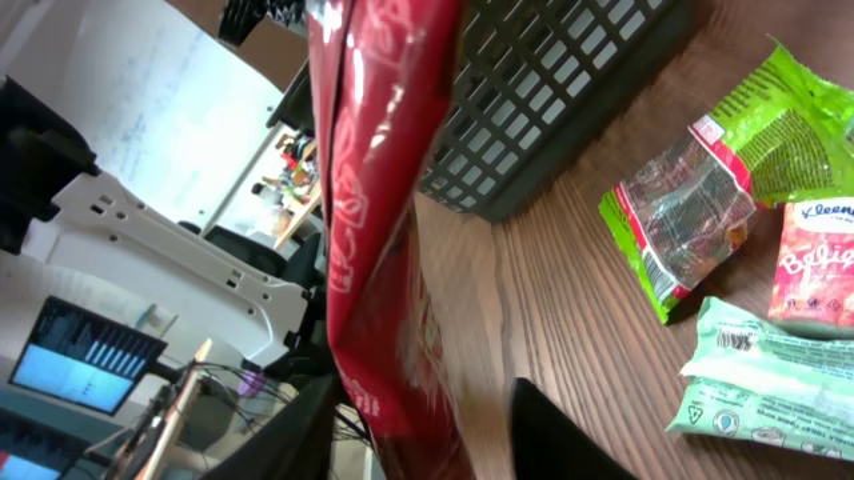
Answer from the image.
Left or right: which way does the green plastic snack packet at (769, 392) travel to reach the basket at (562, 55) in this shot? Answer: left
Is the basket at (562, 55) farther from the camera than the green plastic snack packet at (769, 392)? Answer farther if so, closer if not. Answer: farther
To be placed on the green plastic snack packet at (769, 392), does the basket at (562, 55) have to go down or up in the frame? Answer: down
